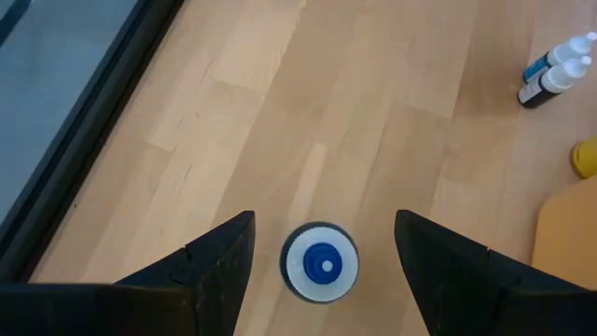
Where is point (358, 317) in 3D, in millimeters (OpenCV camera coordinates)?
(35, 91, 186)

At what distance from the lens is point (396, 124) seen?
8.58 inches

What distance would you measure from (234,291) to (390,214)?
0.493 feet

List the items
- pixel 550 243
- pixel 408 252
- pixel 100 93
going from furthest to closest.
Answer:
pixel 100 93
pixel 550 243
pixel 408 252

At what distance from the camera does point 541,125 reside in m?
0.21

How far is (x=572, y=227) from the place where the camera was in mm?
168

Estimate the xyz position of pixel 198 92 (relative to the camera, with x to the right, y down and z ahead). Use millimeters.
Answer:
(-78, -59, 227)

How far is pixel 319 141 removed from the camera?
0.22 meters

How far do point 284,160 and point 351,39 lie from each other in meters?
0.11

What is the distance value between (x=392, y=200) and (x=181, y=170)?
147mm

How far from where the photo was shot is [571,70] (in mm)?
194

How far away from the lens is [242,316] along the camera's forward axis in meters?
0.08

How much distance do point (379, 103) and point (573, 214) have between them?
0.13 meters

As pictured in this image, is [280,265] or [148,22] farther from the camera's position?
[148,22]

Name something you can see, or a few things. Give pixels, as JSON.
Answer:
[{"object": "blue-capped bottle", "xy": [320, 263]}]

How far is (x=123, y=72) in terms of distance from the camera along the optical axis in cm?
21.4

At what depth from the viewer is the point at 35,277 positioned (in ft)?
0.64
